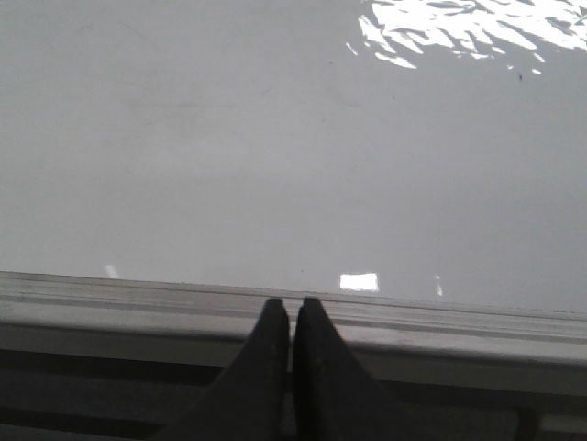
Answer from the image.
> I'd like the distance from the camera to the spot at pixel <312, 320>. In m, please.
0.098 meters
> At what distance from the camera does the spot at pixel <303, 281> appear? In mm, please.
181 millimeters
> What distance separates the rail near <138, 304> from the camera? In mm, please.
181 millimeters
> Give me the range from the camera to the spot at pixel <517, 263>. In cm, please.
18.0 centimeters
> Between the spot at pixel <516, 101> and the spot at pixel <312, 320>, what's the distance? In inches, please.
5.5 inches
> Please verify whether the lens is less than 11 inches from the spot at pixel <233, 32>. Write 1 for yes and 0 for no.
1
